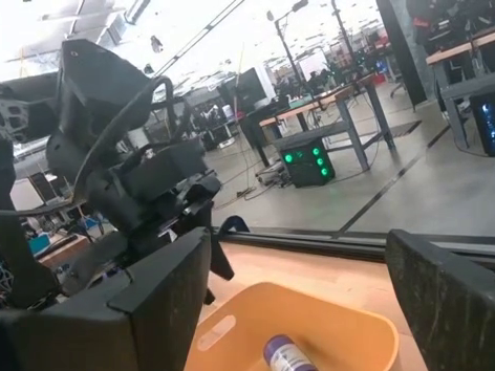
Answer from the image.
The camera is separated from the yellow tray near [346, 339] by 29.8 centimetres.
In end-effector coordinates, the vertical delta from the gripper's pointing axis to the yellow tray is 17.5 centimetres down.
To line up with the yellow tray, the gripper must shift right.
